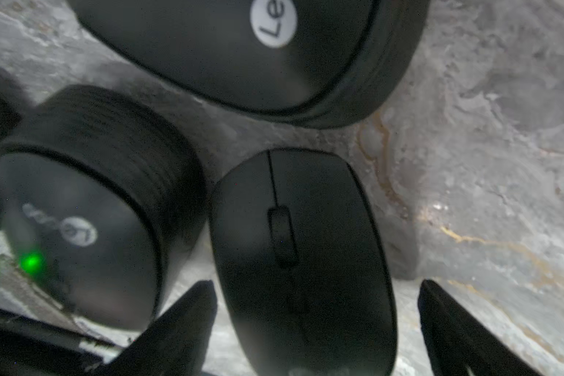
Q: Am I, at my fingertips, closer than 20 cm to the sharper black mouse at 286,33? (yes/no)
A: Yes
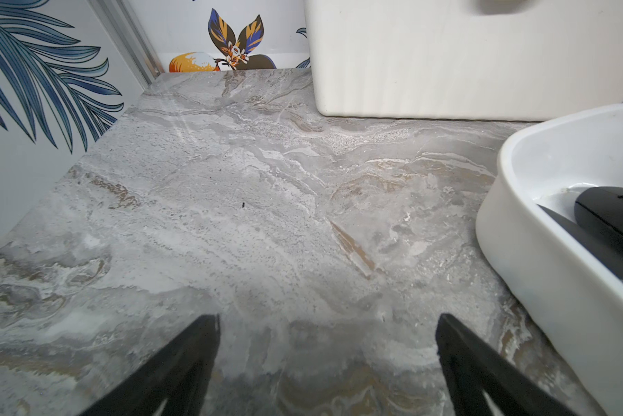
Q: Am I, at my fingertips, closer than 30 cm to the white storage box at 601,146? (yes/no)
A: Yes
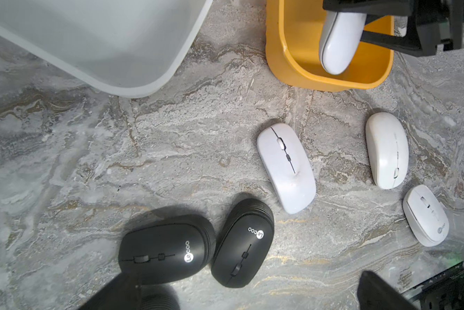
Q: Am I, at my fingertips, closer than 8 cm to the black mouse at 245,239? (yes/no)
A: No
